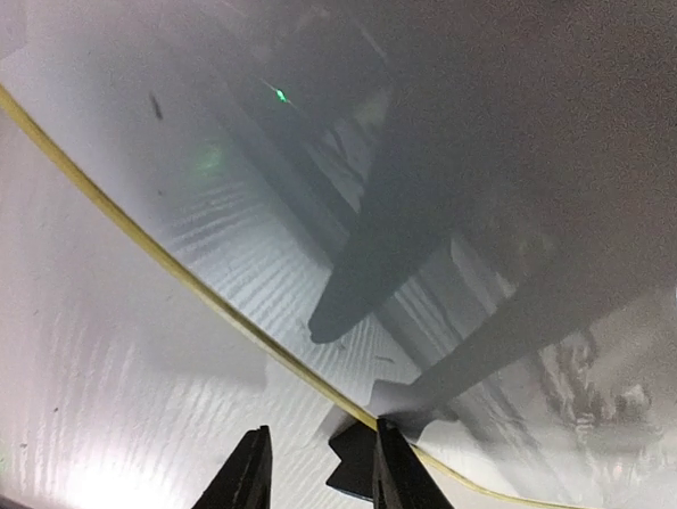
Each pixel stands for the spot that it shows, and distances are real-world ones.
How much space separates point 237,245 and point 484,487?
0.174m

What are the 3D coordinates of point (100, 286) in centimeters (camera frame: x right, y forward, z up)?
(-6.2, 8.8, -0.9)

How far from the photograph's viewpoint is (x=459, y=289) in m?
0.120

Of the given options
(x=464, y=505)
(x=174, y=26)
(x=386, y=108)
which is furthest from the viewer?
(x=464, y=505)

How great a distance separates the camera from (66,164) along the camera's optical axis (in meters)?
0.077

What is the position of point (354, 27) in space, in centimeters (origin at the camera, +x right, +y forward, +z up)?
(0.4, 8.7, 5.7)

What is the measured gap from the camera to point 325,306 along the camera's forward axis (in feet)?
0.354

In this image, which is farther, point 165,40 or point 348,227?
point 348,227

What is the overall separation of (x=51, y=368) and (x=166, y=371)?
3.7 cm

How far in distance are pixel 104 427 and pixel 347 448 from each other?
3.19 inches

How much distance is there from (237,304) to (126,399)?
4.8 centimetres

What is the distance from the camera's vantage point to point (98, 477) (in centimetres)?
10.5

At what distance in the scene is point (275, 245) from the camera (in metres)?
0.099

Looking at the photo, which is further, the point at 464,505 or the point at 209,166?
the point at 464,505

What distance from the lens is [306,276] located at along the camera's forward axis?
104 mm

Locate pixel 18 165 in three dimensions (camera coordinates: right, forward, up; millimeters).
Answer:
(-81, 73, 22)

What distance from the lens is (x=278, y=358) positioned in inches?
4.29

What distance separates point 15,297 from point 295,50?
101 mm

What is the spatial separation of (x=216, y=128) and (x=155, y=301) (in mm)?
47

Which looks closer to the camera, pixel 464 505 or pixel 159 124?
pixel 159 124

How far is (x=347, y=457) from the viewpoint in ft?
0.382

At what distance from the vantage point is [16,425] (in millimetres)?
91

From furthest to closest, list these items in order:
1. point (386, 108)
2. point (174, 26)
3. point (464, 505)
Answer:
point (464, 505) → point (386, 108) → point (174, 26)
